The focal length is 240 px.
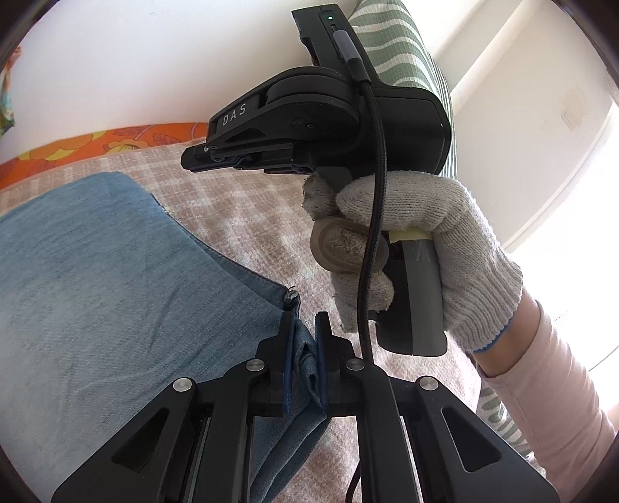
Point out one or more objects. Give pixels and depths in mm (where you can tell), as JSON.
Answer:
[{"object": "beige plaid blanket", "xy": [232, 217], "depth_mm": 218}, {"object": "green striped cushion", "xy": [399, 43]}]

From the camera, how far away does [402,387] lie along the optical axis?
0.068 metres

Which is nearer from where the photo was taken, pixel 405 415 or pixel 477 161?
pixel 405 415

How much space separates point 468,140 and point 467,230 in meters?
1.106

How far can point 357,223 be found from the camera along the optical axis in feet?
0.325

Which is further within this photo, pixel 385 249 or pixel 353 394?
pixel 385 249

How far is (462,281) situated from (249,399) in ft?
0.327

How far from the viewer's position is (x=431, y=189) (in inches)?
3.36

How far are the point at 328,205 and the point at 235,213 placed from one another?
0.471 feet

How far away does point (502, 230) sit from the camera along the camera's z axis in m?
0.802

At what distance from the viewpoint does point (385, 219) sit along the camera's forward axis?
0.090 m

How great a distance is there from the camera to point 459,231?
8.7 cm

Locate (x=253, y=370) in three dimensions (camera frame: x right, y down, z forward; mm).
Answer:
(-18, 39, 75)

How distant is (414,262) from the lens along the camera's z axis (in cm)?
9.7

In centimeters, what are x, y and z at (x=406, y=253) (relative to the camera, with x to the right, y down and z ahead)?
(4.5, -0.2, 9.8)

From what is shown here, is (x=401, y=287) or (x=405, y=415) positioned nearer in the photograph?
(x=405, y=415)

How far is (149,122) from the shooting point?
23.3cm

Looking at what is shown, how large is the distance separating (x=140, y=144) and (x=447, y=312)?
354 mm
